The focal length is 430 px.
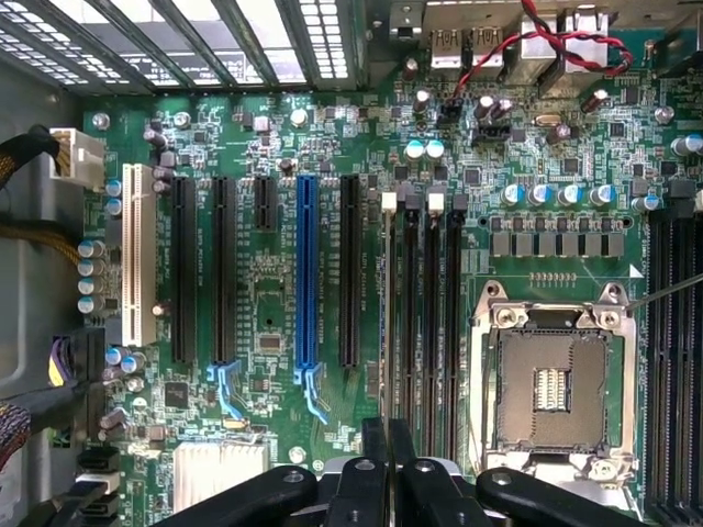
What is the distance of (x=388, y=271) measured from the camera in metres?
0.20

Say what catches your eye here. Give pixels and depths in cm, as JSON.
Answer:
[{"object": "ram", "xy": [387, 318], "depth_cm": 20.6}, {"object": "motherboard", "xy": [265, 318], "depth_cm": 21.4}]

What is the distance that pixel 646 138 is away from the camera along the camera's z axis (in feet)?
0.66

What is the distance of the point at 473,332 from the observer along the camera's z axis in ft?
0.68

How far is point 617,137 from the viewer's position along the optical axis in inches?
7.92

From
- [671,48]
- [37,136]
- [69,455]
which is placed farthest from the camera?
[69,455]

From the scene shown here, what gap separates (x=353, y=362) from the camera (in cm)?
20.6

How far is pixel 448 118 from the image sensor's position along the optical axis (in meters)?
0.20

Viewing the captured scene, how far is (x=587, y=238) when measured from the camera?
19.7 centimetres

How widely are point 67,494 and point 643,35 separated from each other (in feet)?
1.10

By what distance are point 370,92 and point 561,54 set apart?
3.30 inches

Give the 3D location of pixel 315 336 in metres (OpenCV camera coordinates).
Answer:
(-0.017, 0.033, 0.208)

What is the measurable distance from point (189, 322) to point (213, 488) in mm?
81

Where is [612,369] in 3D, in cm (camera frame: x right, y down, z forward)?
(12.4, 4.8, 20.3)

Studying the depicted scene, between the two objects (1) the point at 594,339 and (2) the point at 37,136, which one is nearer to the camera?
(2) the point at 37,136

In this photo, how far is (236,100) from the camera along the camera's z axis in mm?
213

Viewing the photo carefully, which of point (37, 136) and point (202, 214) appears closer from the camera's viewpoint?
point (37, 136)

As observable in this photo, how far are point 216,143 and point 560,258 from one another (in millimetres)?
176
